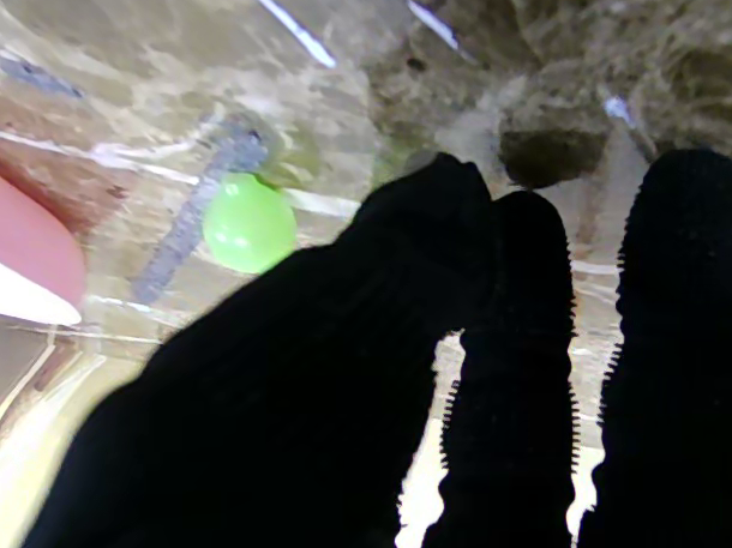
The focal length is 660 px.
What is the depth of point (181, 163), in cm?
14.1
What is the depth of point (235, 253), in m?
0.137
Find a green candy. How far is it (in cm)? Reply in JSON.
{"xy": [251, 220], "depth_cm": 13.5}
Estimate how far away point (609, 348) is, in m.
0.196
